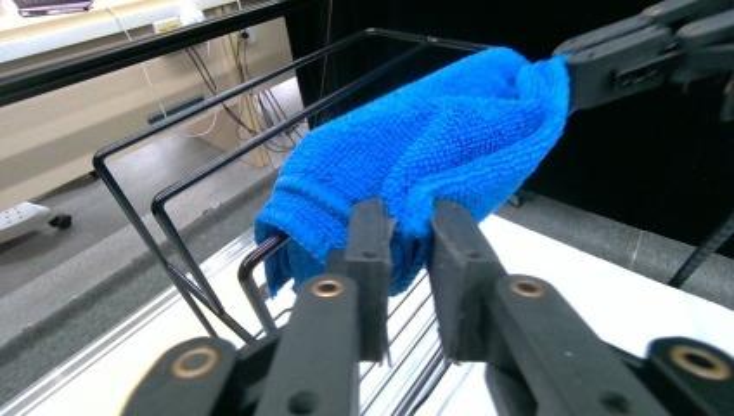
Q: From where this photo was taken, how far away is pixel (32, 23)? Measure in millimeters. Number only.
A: 935
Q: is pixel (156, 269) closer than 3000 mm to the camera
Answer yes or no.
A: Yes
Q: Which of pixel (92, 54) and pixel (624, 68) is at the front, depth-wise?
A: pixel (624, 68)
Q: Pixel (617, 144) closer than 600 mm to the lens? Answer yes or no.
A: No
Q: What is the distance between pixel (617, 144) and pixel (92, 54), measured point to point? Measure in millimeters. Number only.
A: 1313
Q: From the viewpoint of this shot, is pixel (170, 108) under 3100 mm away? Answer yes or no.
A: Yes
